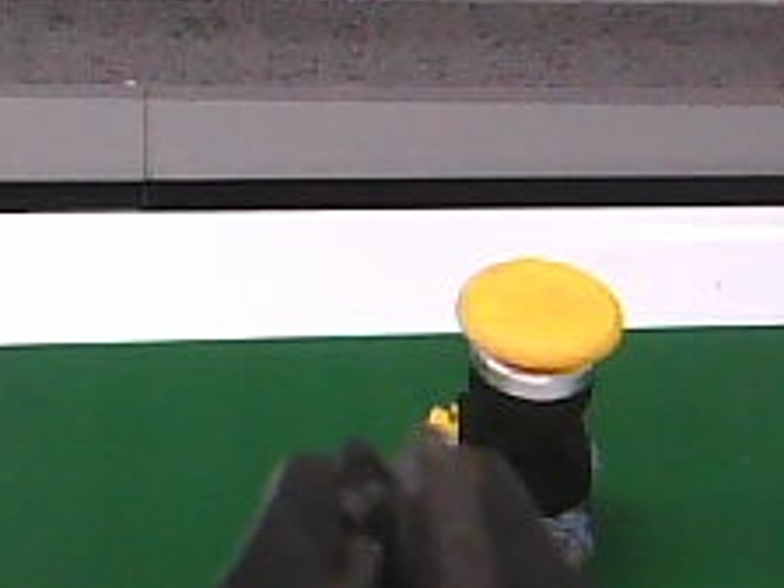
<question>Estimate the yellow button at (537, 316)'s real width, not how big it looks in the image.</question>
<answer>3.6 cm</answer>
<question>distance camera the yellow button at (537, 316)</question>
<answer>38.7 cm</answer>
